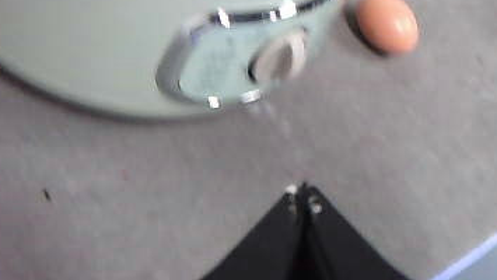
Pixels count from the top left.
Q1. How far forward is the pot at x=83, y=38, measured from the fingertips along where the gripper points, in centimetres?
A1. 18.2 centimetres

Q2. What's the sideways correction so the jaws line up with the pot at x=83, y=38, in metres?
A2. left 0.106 metres

